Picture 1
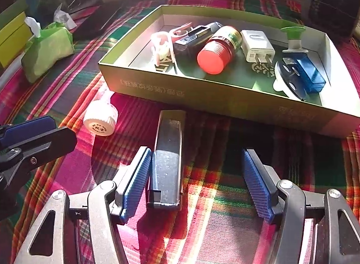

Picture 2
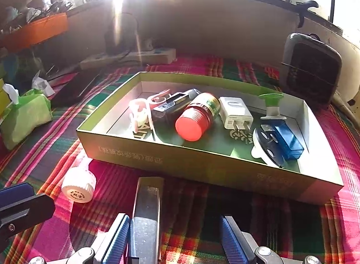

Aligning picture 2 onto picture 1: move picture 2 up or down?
up
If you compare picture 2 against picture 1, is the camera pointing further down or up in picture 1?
down
